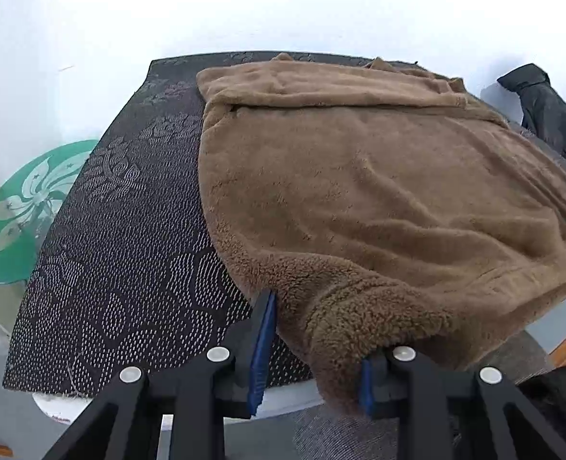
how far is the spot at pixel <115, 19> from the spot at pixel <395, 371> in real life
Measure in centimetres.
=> Estimated: 80.9 centimetres.
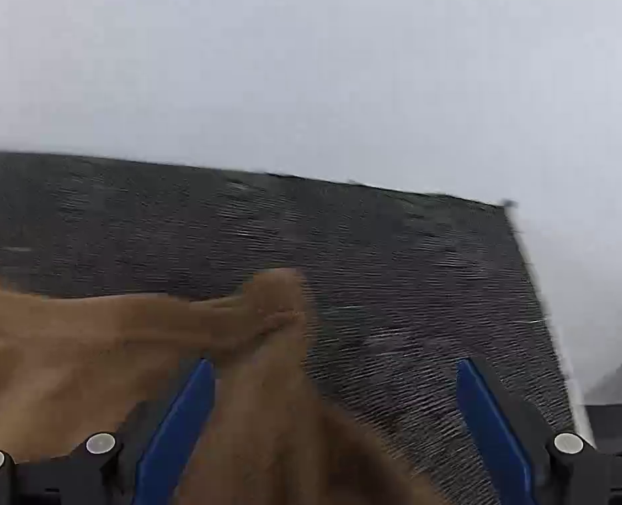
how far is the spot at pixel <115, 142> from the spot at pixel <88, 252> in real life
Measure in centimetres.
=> Estimated: 16.7 centimetres.
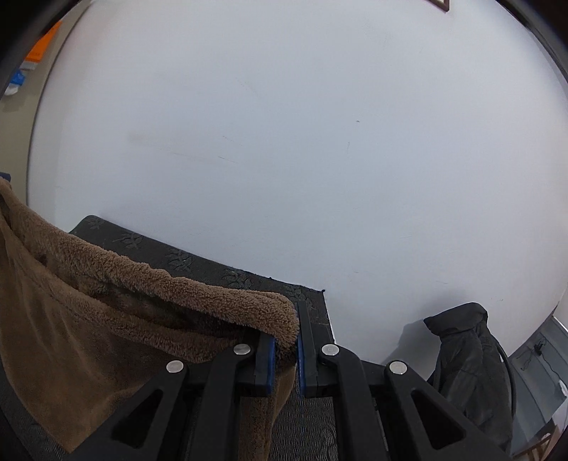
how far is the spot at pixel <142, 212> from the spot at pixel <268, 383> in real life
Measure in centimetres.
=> Estimated: 66.1 centimetres.
